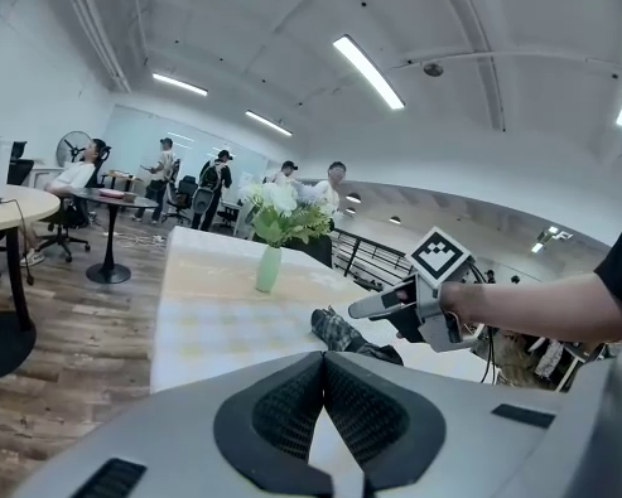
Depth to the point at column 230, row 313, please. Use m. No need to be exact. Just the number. 0.41
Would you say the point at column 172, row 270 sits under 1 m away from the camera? Yes
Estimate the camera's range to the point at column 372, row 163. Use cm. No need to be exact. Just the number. 440
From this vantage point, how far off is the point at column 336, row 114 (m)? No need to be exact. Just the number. 4.49
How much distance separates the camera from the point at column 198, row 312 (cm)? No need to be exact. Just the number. 37
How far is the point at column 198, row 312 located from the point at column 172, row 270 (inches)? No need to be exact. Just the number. 9
